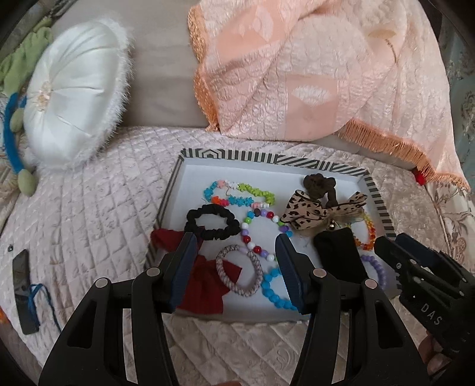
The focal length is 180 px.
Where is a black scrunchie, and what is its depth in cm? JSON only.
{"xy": [233, 228], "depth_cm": 21.9}
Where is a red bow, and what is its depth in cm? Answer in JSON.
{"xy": [205, 291], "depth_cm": 15.8}
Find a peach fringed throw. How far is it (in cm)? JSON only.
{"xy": [289, 70], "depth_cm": 27.2}
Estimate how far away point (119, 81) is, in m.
0.250
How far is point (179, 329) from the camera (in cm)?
15.2
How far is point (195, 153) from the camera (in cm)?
27.7
